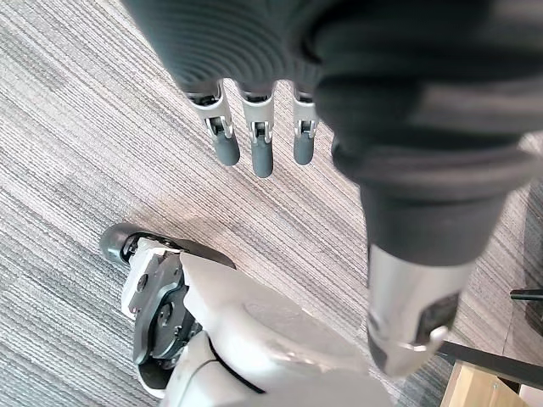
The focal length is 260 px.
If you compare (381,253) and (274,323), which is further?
(274,323)

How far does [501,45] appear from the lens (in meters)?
0.034

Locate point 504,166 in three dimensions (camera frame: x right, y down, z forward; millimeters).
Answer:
(33, -7, 37)

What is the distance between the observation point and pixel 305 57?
53 mm

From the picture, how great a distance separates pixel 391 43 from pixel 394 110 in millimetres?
12

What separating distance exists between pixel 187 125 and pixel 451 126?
48.7 centimetres

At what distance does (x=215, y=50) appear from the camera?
0.061 meters

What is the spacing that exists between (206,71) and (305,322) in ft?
0.280

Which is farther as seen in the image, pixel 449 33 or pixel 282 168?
pixel 282 168

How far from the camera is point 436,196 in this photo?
0.037 meters

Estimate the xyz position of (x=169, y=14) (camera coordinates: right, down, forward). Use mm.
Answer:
(-22, -40, 51)

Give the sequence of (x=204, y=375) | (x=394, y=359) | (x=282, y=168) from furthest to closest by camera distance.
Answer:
(x=282, y=168), (x=204, y=375), (x=394, y=359)

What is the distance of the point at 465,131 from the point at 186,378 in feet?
0.316

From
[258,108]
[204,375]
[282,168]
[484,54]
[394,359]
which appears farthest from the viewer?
[282,168]

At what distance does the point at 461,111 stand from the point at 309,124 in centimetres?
11.8

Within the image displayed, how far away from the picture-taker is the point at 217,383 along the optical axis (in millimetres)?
74

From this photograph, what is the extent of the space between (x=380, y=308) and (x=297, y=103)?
105 millimetres

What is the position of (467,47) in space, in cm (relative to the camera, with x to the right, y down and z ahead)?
(2.5, -2.2, 3.4)

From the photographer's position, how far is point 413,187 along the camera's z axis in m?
0.037

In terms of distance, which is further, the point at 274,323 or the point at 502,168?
the point at 274,323

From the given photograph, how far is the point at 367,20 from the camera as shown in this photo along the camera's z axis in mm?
40

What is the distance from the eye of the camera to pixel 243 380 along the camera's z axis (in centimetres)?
7.5

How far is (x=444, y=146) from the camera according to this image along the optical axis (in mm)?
35
